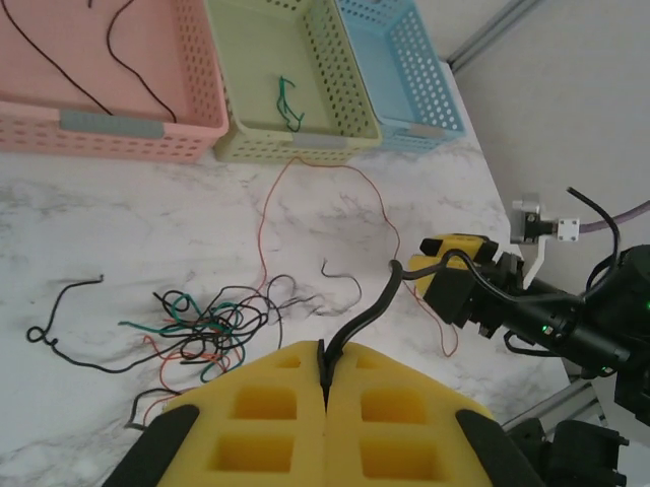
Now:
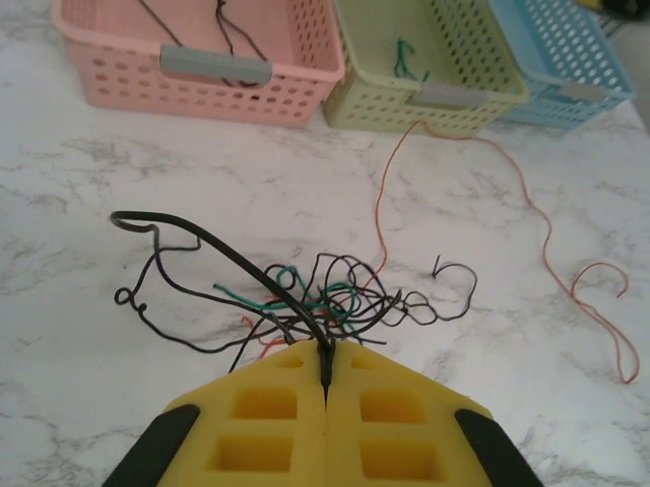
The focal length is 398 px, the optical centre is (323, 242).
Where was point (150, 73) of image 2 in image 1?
[48, 128]
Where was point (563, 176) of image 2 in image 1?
[414, 194]
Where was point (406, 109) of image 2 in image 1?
[283, 149]
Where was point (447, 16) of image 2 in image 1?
[323, 56]
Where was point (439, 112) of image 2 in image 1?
[311, 150]
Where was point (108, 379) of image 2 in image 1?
[24, 402]
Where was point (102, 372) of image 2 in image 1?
[18, 397]
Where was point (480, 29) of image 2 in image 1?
[348, 75]
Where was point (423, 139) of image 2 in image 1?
[300, 168]
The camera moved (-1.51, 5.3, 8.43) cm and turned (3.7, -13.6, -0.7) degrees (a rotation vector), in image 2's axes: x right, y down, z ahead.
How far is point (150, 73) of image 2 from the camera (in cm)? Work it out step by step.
Same point in image 1: (48, 128)
Lens distortion: small
Corrected for the turn = (48, 128) rotated by (-3.7, 13.6, 0.7) degrees = (174, 165)
Disparity in y = 165 - 73 = 92 px
Pixels from centre = 165 - 242 = -77 px
Depth = (focal length × move down - pixels from centre × move ahead) / disparity = (398 × 5.3 - (-77) × 8.43) / 92 = (2109.4 - (-649.11)) / 92 = 2758.51 / 92 = 30.0 cm
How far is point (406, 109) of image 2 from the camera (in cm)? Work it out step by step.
Same point in image 1: (283, 149)
Lens distortion: small
Corrected for the turn = (283, 149) rotated by (-3.7, 13.6, 0.7) degrees = (379, 176)
Disparity in y = 176 - 109 = 67 px
Pixels from centre = 176 - 242 = -66 px
Depth = (focal length × move down - pixels from centre × move ahead) / disparity = (398 × 5.3 - (-66) × 8.43) / 67 = (2109.4 - (-556.38)) / 67 = 2665.78 / 67 = 39.8 cm
